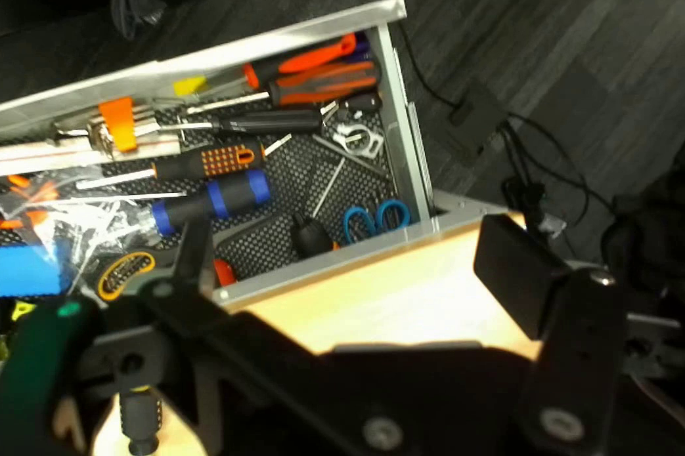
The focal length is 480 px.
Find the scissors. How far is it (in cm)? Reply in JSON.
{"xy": [391, 218], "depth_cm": 53.2}
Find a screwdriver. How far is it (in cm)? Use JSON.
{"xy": [211, 161], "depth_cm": 48.4}
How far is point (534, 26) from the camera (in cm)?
119.2
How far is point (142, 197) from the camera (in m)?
0.480
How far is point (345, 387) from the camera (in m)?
0.072
